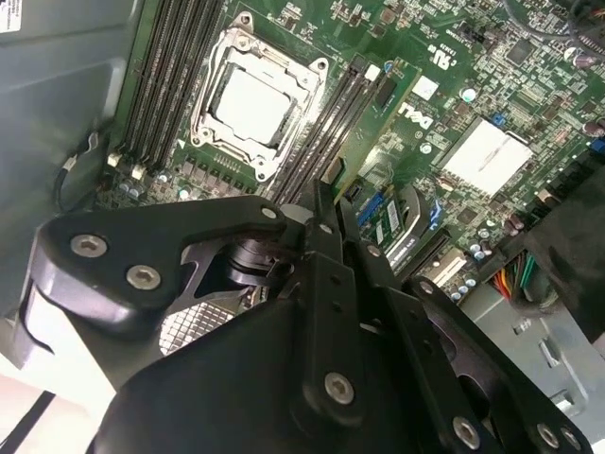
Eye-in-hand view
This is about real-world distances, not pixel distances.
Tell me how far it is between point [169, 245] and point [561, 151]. 27.8 centimetres or so.
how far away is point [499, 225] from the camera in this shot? About 29.4 centimetres from the camera.
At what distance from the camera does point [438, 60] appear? About 23.7 centimetres.
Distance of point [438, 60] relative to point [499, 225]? Around 13.8 centimetres.
